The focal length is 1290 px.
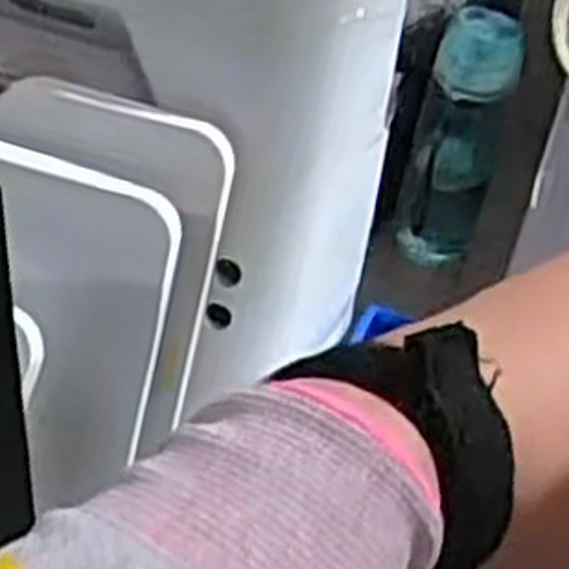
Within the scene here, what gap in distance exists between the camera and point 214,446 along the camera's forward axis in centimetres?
23.9

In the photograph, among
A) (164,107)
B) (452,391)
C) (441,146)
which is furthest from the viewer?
(441,146)

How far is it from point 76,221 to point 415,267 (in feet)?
1.609

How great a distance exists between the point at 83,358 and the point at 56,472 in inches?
3.49

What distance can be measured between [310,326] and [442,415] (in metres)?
0.742

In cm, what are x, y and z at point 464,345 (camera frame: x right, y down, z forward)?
(3.7, 1.2, 26.3)

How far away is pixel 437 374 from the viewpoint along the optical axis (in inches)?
10.10

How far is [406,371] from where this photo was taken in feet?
0.838

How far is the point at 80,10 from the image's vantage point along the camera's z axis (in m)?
0.893

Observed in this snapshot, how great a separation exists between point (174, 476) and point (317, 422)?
0.093 feet

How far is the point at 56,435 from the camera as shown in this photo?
898 millimetres

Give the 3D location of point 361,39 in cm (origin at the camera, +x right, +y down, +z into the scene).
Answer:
(5.1, -16.0, 86.6)

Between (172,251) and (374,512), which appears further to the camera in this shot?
(172,251)

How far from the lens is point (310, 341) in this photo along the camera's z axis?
99.6 centimetres

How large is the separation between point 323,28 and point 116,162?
0.526 feet

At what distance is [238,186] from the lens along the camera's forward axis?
892 millimetres

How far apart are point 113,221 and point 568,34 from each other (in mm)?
444

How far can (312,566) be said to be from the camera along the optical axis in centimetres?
22.1

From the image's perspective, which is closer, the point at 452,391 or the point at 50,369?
the point at 452,391

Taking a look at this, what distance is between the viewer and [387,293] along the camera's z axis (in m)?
1.236

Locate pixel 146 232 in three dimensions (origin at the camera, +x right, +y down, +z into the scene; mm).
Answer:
(-87, -32, 812)

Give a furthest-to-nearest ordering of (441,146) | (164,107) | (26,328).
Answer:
1. (441,146)
2. (164,107)
3. (26,328)

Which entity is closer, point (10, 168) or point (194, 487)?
point (194, 487)
